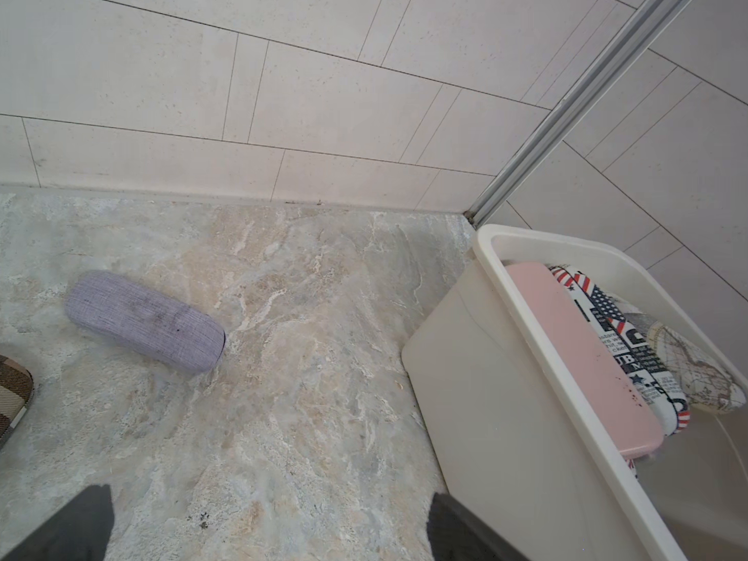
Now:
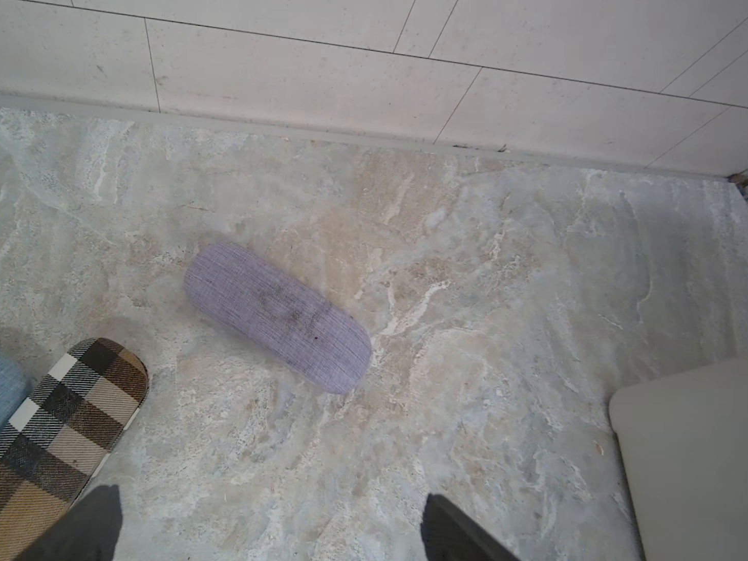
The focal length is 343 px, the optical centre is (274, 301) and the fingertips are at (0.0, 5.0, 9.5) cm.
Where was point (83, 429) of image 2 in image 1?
out of view
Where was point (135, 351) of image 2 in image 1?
[20, 363]
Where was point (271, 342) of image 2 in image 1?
[141, 338]
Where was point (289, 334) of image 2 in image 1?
[156, 330]
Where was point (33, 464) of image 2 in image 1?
out of view
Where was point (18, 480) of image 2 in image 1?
out of view
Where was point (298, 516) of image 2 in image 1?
[177, 472]
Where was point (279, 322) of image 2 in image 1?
[147, 322]
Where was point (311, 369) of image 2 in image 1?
[176, 353]
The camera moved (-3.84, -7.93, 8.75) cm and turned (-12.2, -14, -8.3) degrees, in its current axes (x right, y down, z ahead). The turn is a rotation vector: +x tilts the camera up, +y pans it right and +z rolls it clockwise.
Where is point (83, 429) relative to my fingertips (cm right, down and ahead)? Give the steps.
In image 1: out of view, so can't triangulate
Depth by eye ≈ 21.2 cm
Right of the camera ≈ -11.8 cm
Down from the camera ≈ 7.4 cm
Offset = (right, down, depth) − fingertips = (-11.8, 7.4, 21.2) − (0.0, 5.0, 9.5) = (-11.8, 2.4, 11.7) cm
Between the fingers? no
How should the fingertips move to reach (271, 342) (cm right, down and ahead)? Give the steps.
In image 1: (141, 338)
Lens distortion: small
Corrected for the turn = (141, 338) rotated by (12.2, 14, 8.3) degrees = (232, 252)
Shift in y = 252 − 342 = -90 px
Pixels from centre = 252 − 301 = -49 px
Depth = (focal length × move down − pixels from centre × move ahead) ÷ shift = (343 × (-7.93) − (-49) × 8.75) ÷ (-90) = (-2719.99 − (-428.75)) ÷ (-90) = -2291.24 ÷ (-90) = 25.5 cm
Right of the camera ≈ -0.3 cm
Down from the camera ≈ 2.9 cm
Offset = (right, down, depth) − fingertips = (-0.3, 2.9, 25.5) − (0.0, 5.0, 9.5) = (-0.3, -2.1, 16.0) cm
Between the fingers? no
